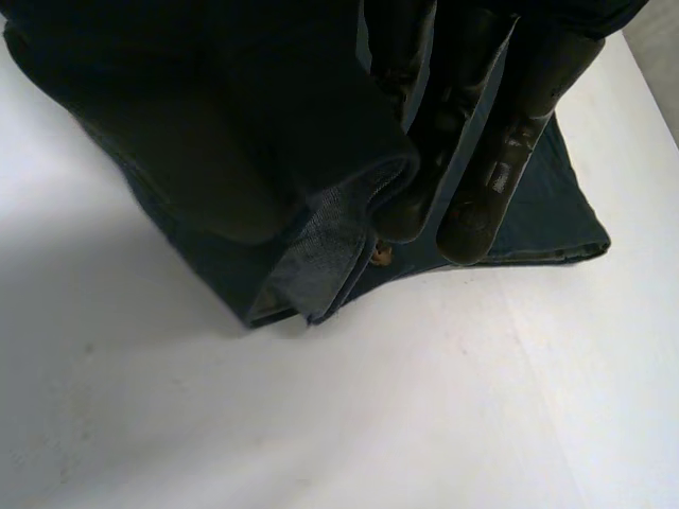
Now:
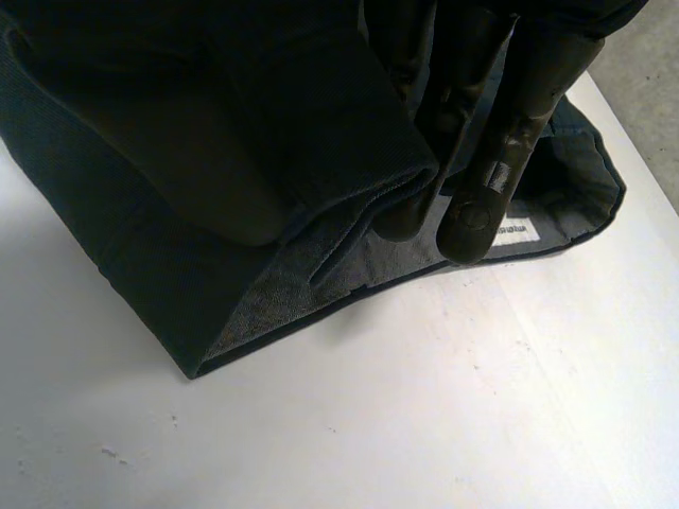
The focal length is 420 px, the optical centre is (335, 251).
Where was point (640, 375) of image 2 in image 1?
[627, 380]
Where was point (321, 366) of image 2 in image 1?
[333, 336]
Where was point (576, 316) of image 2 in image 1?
[571, 320]
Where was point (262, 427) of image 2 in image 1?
[284, 375]
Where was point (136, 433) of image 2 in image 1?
[197, 366]
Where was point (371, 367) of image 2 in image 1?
[373, 341]
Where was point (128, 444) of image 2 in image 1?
[192, 373]
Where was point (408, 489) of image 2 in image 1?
[391, 437]
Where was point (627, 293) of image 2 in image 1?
[632, 303]
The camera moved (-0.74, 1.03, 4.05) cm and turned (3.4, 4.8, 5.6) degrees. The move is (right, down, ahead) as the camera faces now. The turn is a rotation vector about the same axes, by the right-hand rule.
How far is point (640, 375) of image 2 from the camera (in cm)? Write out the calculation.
In image 1: (627, 380)
Lens distortion: small
Without the rotation = (627, 380) rotated by (-3.4, -4.8, -5.6) degrees = (594, 373)
Disparity in x = 594 - 640 = -46 px
Pixels from centre = 594 - 335 = 259 px
Depth = (focal length × move right - pixels from centre × move ahead) / disparity = (420 × (-0.74) - 259 × 4.05) / (-46) = (-310.8 - 1048.95) / (-46) = -1359.75 / (-46) = 29.6 cm
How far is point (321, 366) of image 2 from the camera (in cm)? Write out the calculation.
In image 1: (333, 336)
Lens distortion: small
Without the rotation = (333, 336) rotated by (-3.4, -4.8, -5.6) degrees = (307, 364)
Disparity in x = 307 - 321 = -14 px
Pixels from centre = 307 - 335 = -28 px
Depth = (focal length × move right - pixels from centre × move ahead) / disparity = (420 × (-0.74) - (-28) × 4.05) / (-14) = (-310.8 - (-113.4)) / (-14) = -197.4 / (-14) = 14.1 cm
